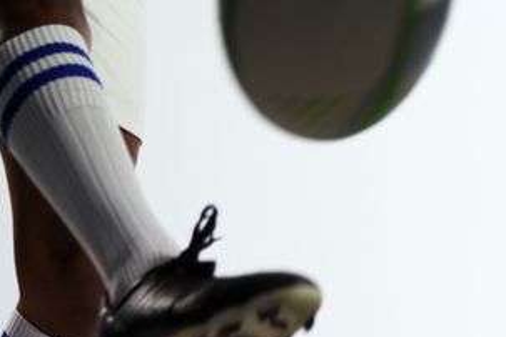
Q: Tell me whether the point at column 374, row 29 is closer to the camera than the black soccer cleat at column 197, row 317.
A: no
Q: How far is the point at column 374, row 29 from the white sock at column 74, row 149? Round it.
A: Somewhere around 0.5 meters.
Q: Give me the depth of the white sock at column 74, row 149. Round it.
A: About 2.7 meters.
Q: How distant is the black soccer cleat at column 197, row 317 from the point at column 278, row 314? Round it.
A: Roughly 0.1 meters in a straight line.
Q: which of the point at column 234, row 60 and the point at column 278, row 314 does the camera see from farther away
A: The point at column 234, row 60 is further away.
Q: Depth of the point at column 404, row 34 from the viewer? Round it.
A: Close to 3.0 meters.
